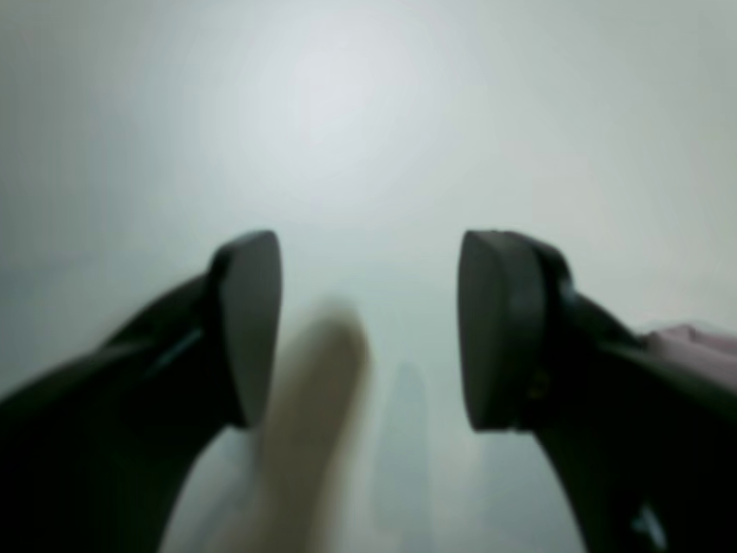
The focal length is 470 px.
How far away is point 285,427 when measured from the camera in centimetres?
14.7

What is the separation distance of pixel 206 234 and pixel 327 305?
1.70 inches

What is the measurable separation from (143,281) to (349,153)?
0.247 feet

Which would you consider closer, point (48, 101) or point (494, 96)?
point (48, 101)

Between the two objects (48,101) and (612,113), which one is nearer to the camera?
(48,101)

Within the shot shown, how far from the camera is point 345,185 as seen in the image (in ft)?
0.517

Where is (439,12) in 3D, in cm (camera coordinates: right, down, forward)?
(2.6, -9.5, 17.1)

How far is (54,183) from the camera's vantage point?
12.7 cm

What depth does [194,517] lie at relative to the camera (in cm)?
13.6

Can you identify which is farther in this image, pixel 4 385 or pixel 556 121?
pixel 556 121

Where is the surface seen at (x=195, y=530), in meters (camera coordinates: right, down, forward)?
(-0.051, 0.075, 0.136)

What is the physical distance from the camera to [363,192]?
0.160 meters

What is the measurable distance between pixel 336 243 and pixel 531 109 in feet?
0.320

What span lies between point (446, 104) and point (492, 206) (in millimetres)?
41

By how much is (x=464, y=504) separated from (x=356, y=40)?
16.8cm

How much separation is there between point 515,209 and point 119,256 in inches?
5.42

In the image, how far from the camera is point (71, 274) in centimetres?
12.8

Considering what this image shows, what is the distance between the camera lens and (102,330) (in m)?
0.130

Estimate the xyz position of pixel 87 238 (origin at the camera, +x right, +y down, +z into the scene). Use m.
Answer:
(-0.077, -0.010, 0.130)

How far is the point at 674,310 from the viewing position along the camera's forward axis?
8.42 inches

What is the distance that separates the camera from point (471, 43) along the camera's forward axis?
0.176 meters
